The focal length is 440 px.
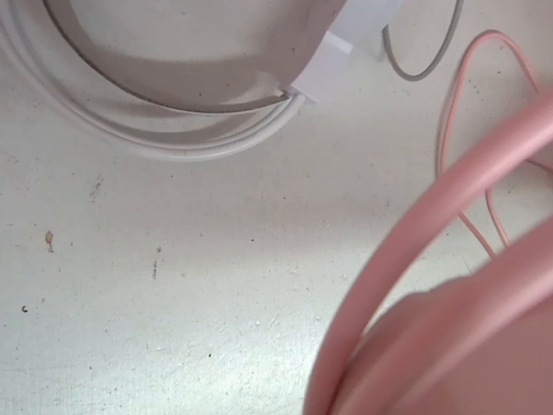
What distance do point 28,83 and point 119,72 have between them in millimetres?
45

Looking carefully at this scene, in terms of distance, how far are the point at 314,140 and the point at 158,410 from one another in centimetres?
18.6

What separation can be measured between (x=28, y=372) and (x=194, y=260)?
3.99 inches

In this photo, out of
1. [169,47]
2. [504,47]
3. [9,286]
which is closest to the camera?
[9,286]

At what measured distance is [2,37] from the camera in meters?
0.234

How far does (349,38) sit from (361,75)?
0.077 m

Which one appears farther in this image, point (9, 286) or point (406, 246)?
point (9, 286)

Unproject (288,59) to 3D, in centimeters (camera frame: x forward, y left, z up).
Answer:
(29.1, -0.9, 9.0)

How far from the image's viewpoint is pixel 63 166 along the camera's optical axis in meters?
0.250

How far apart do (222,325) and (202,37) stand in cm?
16.5

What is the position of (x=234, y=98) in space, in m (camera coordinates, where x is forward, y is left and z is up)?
(0.280, 0.025, 0.063)

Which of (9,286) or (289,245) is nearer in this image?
(9,286)

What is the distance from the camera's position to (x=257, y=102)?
252 mm

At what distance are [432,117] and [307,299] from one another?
16.0 centimetres

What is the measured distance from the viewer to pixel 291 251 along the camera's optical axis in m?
0.298

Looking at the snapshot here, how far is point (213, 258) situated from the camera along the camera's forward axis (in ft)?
0.920

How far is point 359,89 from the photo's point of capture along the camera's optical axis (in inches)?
12.21

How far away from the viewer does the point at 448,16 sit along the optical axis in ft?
1.096

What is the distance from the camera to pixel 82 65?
0.822 ft

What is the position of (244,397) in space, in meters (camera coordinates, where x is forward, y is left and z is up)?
(0.292, 0.020, -0.115)

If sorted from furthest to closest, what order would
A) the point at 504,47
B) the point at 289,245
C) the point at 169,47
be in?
the point at 504,47, the point at 289,245, the point at 169,47

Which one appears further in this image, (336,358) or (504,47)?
(504,47)

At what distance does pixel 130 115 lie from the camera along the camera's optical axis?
0.853ft
